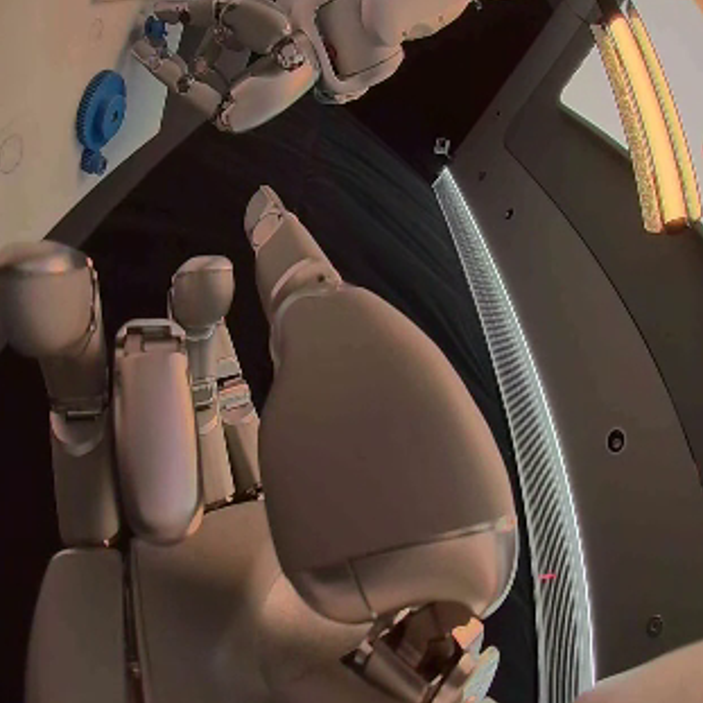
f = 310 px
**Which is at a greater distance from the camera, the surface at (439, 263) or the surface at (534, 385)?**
the surface at (439, 263)

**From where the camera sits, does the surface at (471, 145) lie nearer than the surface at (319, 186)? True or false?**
false

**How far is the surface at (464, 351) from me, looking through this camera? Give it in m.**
1.76 m

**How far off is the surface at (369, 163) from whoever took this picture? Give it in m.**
2.20 m

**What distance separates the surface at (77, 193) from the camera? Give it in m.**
0.20 m

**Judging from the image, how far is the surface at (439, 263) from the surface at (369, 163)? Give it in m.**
0.81 m

